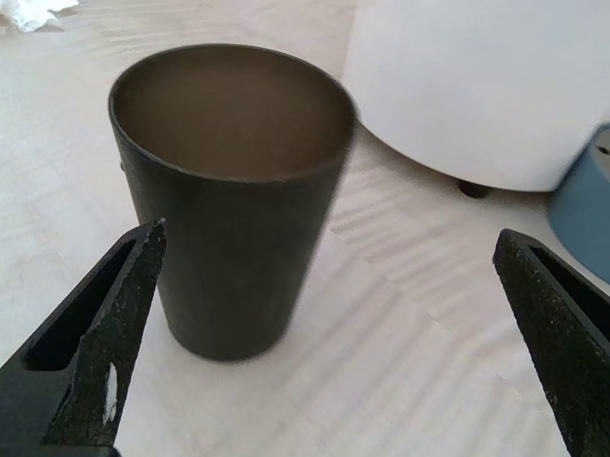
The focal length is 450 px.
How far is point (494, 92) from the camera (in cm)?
26.6
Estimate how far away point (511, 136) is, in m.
0.280
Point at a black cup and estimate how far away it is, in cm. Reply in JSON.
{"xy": [235, 118], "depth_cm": 18.6}
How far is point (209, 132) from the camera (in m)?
0.186
